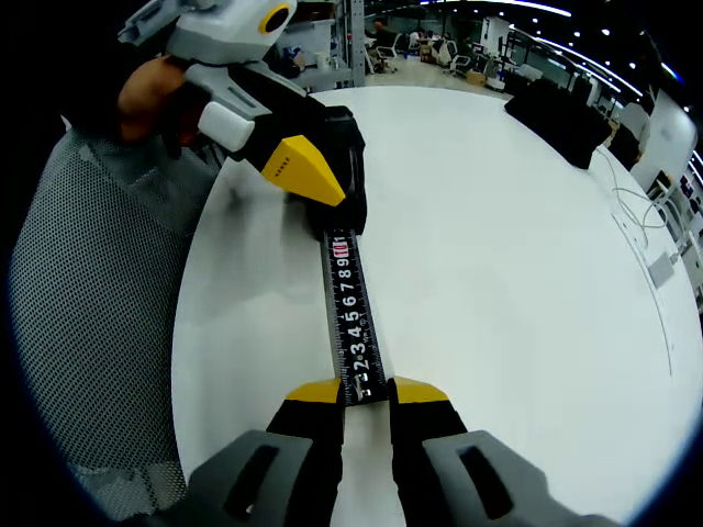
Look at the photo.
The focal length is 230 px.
Query: Is the tape measure seen at (355, 343)'s width under 0.4 inches?
Result: no
Query: How far does the camera sit from the tape measure seen at (355, 343)?
Result: approx. 4.9 inches
